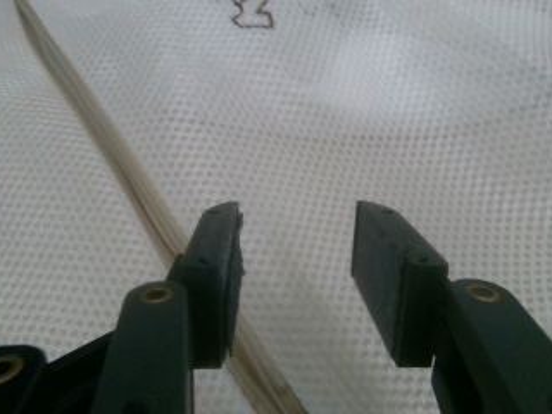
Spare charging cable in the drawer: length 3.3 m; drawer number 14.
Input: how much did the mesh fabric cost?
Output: Can't tell from the photo.
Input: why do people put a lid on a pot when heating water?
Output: It keeps heat in so the water boils sooner.
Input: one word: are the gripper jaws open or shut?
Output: Open
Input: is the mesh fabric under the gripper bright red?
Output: No, it's white.
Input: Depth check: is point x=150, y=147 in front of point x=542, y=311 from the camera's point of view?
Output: no
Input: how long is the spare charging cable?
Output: The spare charging cable is 3.3 m long.
